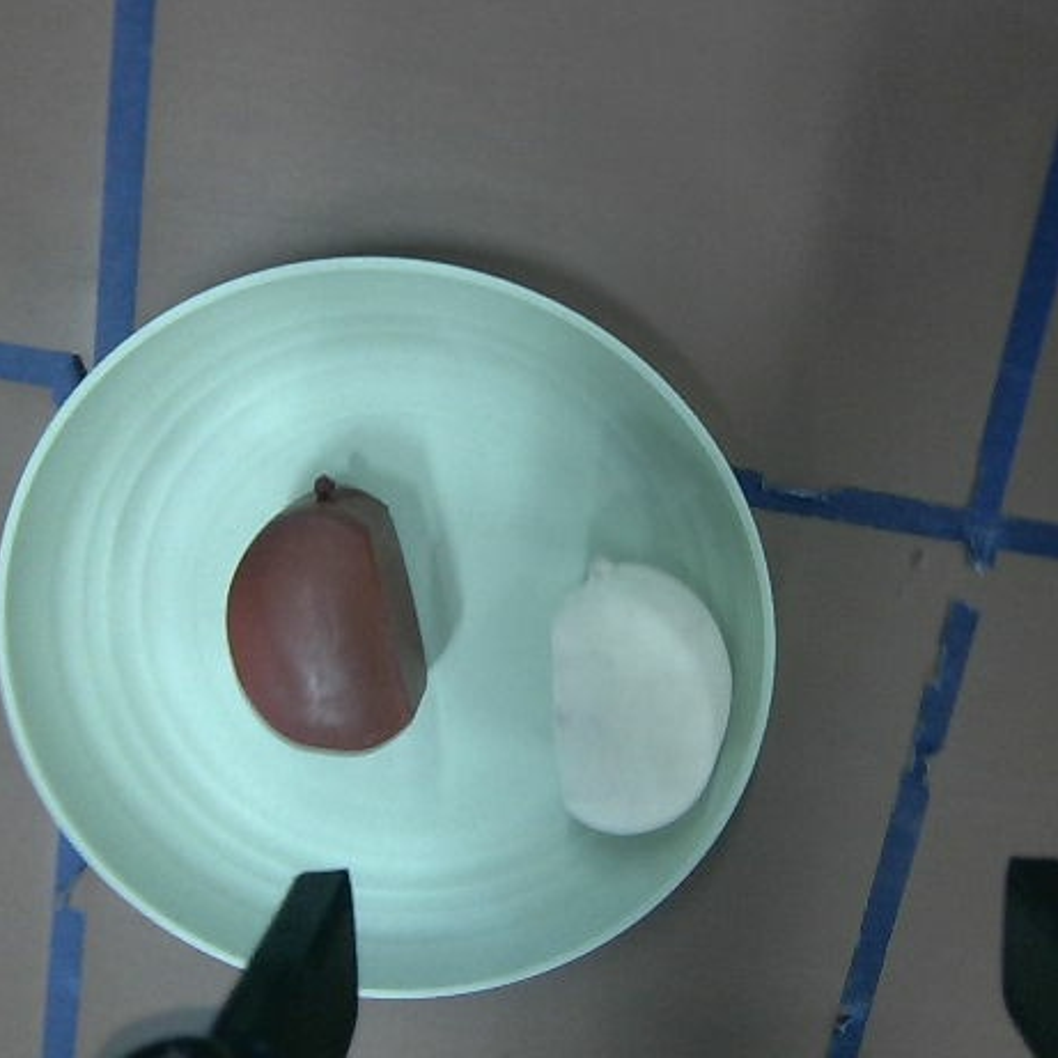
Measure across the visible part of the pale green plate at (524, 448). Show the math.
True span ≈ 19.6 cm
Edges: (6, 535), (765, 715)
Span in pixels = √((765 − 6)² + (715 − 535)²) = 780 px
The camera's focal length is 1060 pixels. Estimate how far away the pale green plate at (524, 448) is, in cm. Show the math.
Distance from the camera = focal length × true span / span in pixels = 1060 × 19.6 / 780 = 26.6 cm
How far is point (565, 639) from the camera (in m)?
0.26
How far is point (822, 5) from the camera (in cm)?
26.4
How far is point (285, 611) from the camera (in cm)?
25.2
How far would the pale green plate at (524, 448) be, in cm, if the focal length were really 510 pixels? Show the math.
Distance from the camera = focal length × true span / span in pixels = 510 × 19.6 / 780 = 12.8 cm
